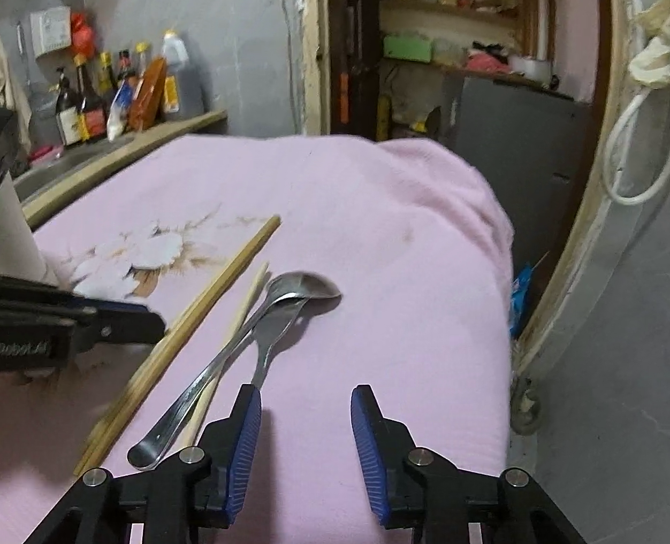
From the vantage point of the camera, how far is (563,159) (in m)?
0.863

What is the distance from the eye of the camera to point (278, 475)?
0.352 feet

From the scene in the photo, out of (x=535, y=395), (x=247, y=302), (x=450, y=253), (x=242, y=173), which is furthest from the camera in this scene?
(x=535, y=395)

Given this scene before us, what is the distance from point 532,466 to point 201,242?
101.7 centimetres

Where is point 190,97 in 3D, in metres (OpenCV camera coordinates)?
(-0.336, -0.438, 0.667)

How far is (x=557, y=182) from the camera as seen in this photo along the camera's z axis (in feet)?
2.997

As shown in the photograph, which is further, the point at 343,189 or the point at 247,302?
the point at 343,189

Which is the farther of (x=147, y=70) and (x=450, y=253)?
(x=147, y=70)

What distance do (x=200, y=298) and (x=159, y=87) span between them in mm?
717

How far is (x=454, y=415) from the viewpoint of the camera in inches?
5.08

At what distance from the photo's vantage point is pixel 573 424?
629 millimetres

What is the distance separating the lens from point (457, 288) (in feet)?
0.645

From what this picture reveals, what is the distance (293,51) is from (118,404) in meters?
0.754

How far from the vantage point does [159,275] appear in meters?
0.211

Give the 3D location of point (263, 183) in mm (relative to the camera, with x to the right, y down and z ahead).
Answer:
(-71, -91, 321)

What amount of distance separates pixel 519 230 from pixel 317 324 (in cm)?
112.0

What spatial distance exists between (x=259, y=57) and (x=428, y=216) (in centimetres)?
64.4

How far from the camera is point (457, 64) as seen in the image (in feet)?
4.772

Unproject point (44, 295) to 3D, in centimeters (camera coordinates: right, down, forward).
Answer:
(-15.8, 0.8, 12.8)

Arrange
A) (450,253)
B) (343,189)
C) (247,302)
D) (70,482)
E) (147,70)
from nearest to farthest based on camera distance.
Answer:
(70,482)
(247,302)
(450,253)
(343,189)
(147,70)

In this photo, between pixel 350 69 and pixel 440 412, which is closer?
pixel 440 412

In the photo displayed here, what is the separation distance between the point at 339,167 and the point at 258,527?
12.90 inches

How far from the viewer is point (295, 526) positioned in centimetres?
9.1
